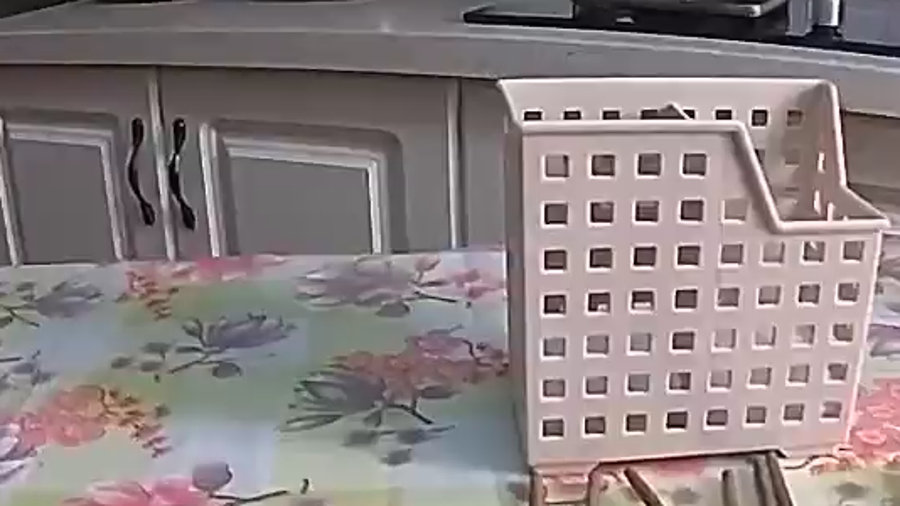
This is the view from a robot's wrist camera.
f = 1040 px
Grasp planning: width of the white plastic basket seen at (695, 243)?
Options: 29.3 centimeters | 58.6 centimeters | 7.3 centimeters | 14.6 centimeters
14.6 centimeters
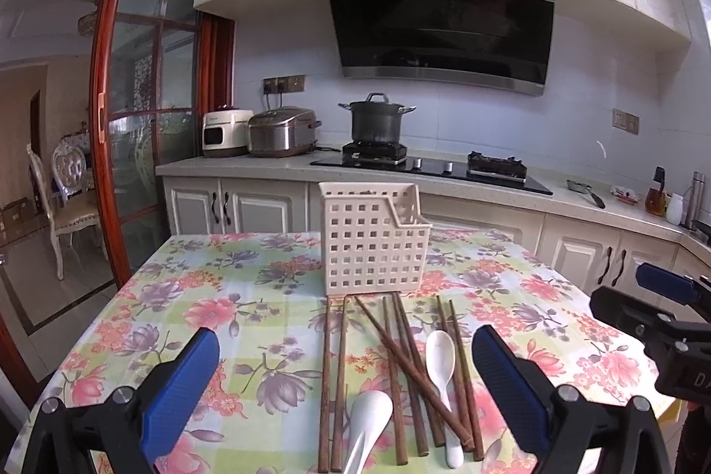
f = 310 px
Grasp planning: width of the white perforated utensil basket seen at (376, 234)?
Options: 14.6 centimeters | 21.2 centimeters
14.6 centimeters
